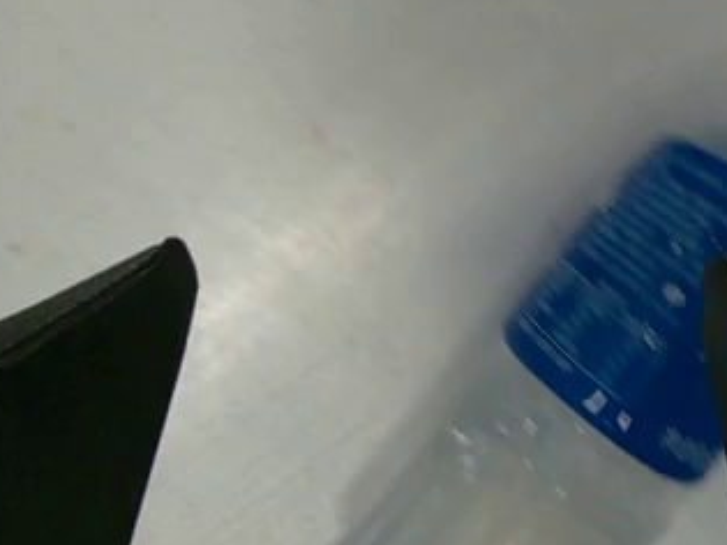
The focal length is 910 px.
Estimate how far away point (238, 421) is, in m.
0.282
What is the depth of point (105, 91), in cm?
29.2
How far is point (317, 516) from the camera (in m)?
0.279
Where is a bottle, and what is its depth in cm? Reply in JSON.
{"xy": [566, 453], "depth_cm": 27.4}
